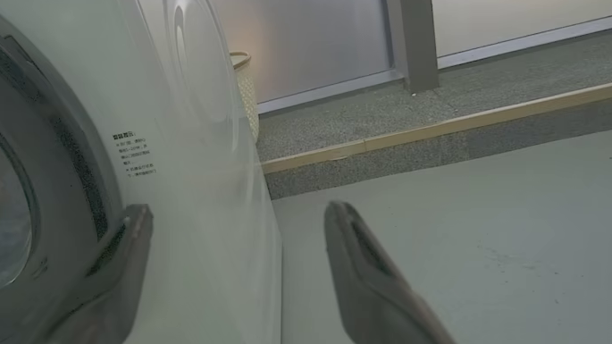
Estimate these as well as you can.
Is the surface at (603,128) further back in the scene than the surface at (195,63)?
yes
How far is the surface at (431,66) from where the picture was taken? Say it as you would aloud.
one hundred thirty-four centimetres
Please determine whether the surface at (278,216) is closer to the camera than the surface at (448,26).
yes
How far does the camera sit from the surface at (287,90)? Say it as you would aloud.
one hundred forty-two centimetres
